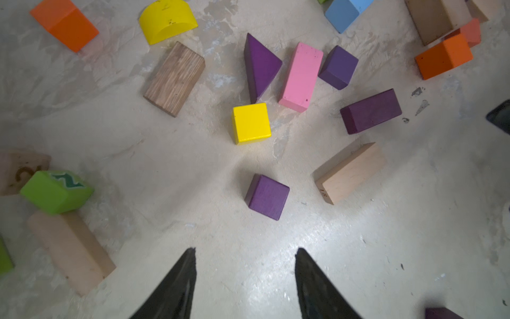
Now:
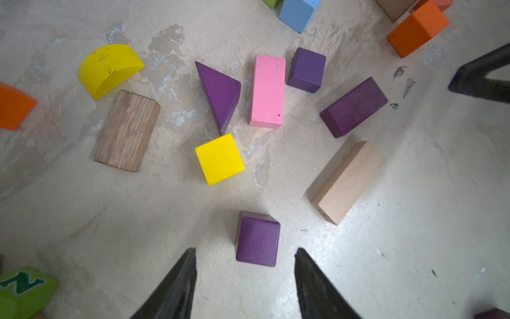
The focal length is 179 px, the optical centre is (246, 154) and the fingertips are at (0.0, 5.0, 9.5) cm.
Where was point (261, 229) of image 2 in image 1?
[273, 188]
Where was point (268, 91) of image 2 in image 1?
[302, 76]
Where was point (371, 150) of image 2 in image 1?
[376, 151]
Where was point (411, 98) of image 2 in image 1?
[421, 117]
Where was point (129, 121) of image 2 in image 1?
[179, 71]
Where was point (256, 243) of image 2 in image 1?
[267, 198]
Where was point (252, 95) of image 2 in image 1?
[287, 76]
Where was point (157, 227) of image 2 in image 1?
[183, 169]
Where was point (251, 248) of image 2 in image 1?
[262, 201]
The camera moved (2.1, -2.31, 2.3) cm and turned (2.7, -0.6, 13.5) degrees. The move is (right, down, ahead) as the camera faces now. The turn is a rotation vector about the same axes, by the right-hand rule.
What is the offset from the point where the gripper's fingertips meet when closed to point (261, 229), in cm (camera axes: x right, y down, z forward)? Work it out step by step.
Same point in image 1: (273, 188)
Lens distortion: small
Corrected for the turn = (273, 188) rotated by (-2.7, 0.6, -13.5) degrees = (283, 189)
Disparity in y = 189 - 229 = -40 px
Pixels from centre = 189 - 154 = 35 px
Depth = (focal length * move down - pixels from centre * move ahead) / disparity = (179 * (-2.31) - 35 * 2.3) / (-40) = (-413.49 - 80.5) / (-40) = -493.99 / (-40) = 12.3 cm
Right of the camera: about 1.0 cm
Down from the camera: about 4.8 cm
Offset = (right, down, depth) - fingertips = (1.0, 4.8, 12.3) - (0.0, 5.0, 9.5) = (1.0, -0.2, 2.8) cm
Between the fingers? no
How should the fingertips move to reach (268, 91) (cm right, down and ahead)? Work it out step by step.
Same point in image 1: (302, 76)
Lens distortion: small, but non-square pixels can throw off triangulation
Depth: about 16.1 cm
Right of the camera: about 2.0 cm
Down from the camera: about -5.4 cm
Offset = (right, down, depth) - fingertips = (2.0, -5.4, 16.1) - (0.0, 5.0, 9.5) = (2.0, -10.4, 6.6) cm
Between the fingers? no
